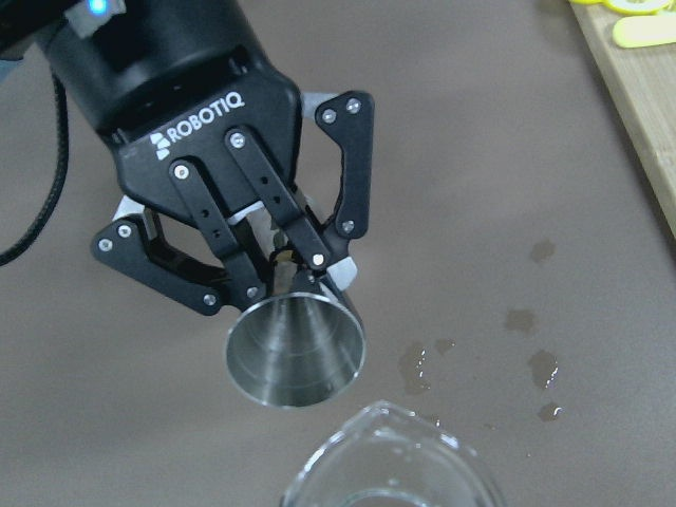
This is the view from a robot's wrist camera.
By what amount is the spot at (378, 224) deeper than the spot at (150, 129), in centimeters? Answer in a sentence.
That's about 17.5cm.
By what amount is the spot at (2, 401) deeper than the spot at (225, 221), in centimeters? Answer in a sentence.
That's about 17.2cm.
Which is closer: the spot at (392, 374), the spot at (271, 29)? Tell me briefly.
Should be the spot at (392, 374).
distance from camera to the spot at (433, 189), in centimeters? Tell me briefly.
36.3cm, roughly.
distance the spot at (378, 224) and the spot at (225, 221)
In centimeters, please. Tell me briefly.
About 18.5cm.
